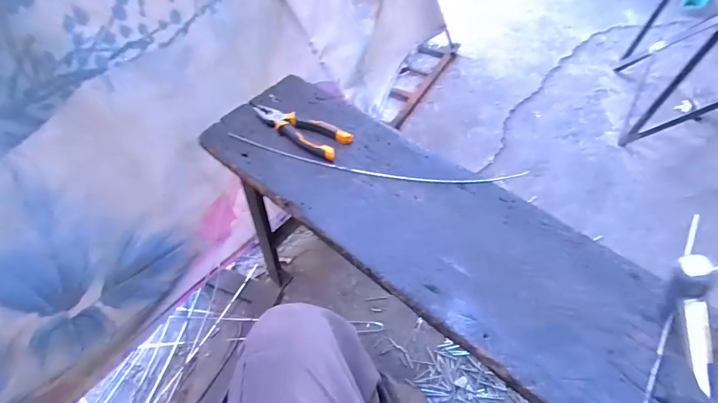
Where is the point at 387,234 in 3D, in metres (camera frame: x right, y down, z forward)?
(0.042, 0.049, 0.553)

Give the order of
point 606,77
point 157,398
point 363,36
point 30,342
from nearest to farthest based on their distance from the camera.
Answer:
1. point 30,342
2. point 157,398
3. point 363,36
4. point 606,77

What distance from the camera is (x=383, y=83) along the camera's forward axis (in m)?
1.31

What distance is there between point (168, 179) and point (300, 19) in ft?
1.64

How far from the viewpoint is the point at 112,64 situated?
0.56 meters

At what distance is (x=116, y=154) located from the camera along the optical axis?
61.1 cm

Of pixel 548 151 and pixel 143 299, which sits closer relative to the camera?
pixel 143 299

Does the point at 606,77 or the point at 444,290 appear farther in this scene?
the point at 606,77

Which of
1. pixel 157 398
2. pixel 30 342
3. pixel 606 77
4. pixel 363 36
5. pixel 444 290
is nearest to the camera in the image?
pixel 444 290

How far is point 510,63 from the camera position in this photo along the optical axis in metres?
1.43

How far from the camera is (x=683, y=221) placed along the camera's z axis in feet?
3.33

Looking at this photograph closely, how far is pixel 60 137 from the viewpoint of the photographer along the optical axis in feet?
1.62

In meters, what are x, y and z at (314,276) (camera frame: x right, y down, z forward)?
(-0.113, 0.194, 0.945)

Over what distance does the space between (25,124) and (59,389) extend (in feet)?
1.65

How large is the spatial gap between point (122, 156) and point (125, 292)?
0.894ft

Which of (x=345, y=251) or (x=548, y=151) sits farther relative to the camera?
(x=548, y=151)

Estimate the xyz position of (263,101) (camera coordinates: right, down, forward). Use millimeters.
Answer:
(-191, -201, 734)

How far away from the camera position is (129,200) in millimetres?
653

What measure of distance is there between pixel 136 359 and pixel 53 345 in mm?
218

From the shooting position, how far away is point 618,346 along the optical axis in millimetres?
452

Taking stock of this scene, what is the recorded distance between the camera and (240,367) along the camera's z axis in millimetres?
382

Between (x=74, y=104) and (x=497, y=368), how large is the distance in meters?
0.67

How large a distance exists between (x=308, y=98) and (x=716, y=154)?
4.255ft
